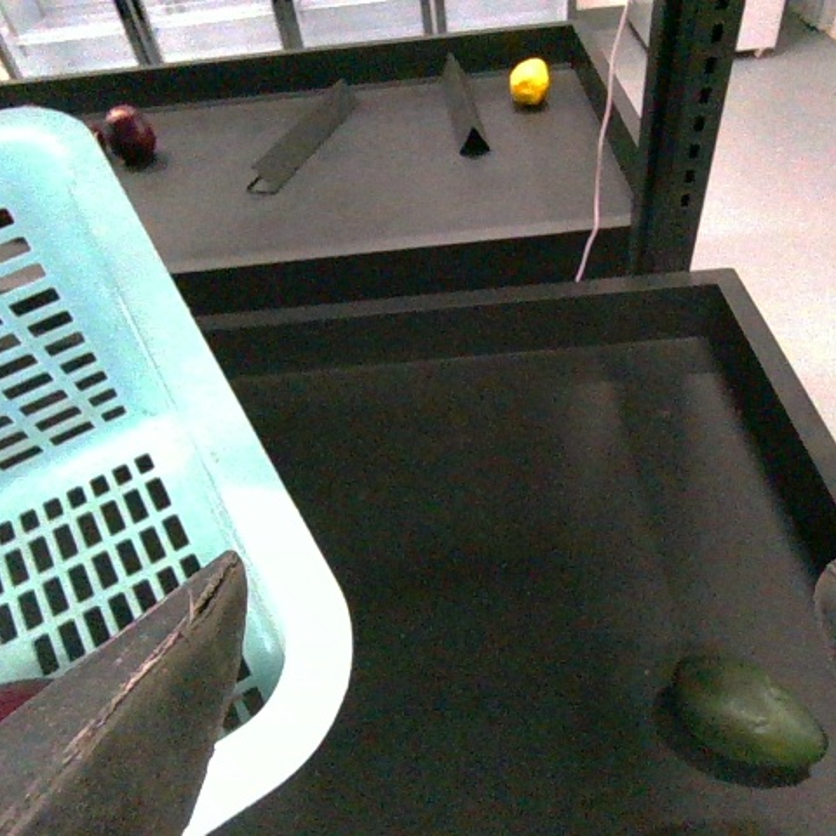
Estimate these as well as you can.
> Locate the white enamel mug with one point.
No white enamel mug visible
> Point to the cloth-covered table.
Can't see any cloth-covered table
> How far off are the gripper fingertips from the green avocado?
40.2 cm
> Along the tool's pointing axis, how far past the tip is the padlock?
No padlock in view
